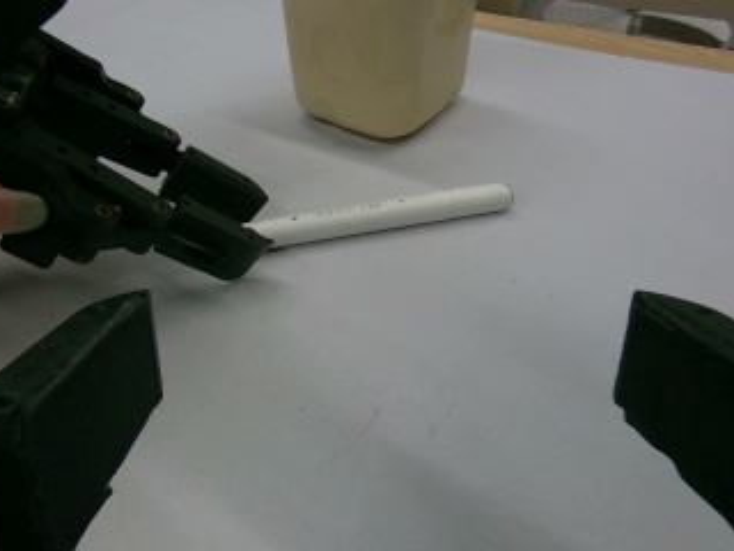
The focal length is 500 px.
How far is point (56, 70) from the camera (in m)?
0.183
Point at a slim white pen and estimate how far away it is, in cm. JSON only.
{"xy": [478, 200], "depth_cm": 22.2}
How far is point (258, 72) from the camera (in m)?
0.350
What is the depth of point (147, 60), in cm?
37.7
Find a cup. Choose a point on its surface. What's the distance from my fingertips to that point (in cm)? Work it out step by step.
Where the fingertips would meet: at (380, 304), depth ≈ 11.2 cm
Cup: at (377, 51), depth ≈ 23.1 cm
Forward = object depth - fingertip depth = 23.1 - 11.2 = 11.9 cm
Right of the fingertips ≈ 0.8 cm
Down from the fingertips ≈ -11.0 cm
Straight-line distance = √(forward² + right² + down²) = √(11.9² + 0.8² + (-11.0)²) = 16.2 cm
